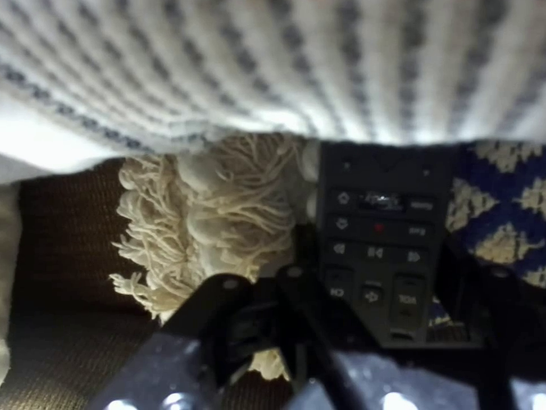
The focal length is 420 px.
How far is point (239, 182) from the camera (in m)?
0.16
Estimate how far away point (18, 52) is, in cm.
6.7
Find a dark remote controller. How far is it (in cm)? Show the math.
Position in the image: (383, 197)
Edge pixels: (319, 240), (440, 248)
Apparent size = √((440 - 319)² + (248 - 240)²) = 121 px
Actual size ≈ 4.0 cm
Distance = focal length · actual size / apparent size = 420 · 4.0 / 121 = 13.9 cm
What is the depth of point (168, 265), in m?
0.19
